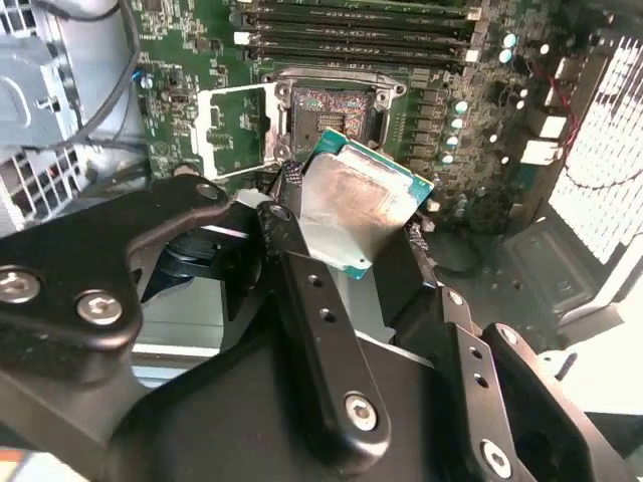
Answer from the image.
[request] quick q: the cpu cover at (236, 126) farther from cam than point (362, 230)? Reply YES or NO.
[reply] YES
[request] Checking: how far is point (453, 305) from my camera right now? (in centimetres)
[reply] 11.4 centimetres
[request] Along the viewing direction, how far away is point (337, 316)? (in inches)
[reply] 3.1 inches
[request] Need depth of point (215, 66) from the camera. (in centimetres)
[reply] 27.8 centimetres
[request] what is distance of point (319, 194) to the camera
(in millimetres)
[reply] 142 millimetres
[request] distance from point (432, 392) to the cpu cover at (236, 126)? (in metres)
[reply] 0.264 metres
